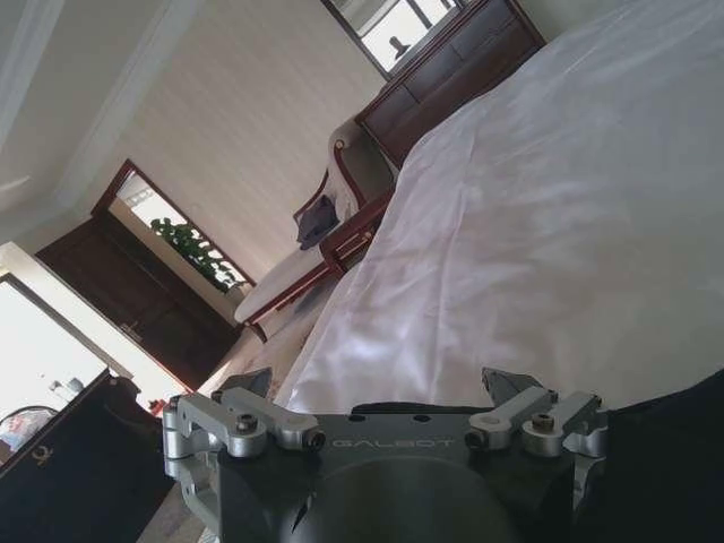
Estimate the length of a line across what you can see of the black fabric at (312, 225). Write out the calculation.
Actual size ~ 41.1 cm
Edge pixels: (297, 241), (333, 205)
Size in pixels = sqrt((333 - 297)**2 + (241 - 205)**2) = 51 px
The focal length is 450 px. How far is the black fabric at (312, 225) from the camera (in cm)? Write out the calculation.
Distance from the camera = focal length * actual size / size in pixels = 450 * 41.1 / 51 = 362.6 cm
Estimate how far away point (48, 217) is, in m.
4.262
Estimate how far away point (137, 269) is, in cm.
462.8
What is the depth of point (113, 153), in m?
4.168
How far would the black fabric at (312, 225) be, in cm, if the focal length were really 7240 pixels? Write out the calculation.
Distance from the camera = focal length * actual size / size in pixels = 7240 * 41.1 / 51 = 5834.6 cm
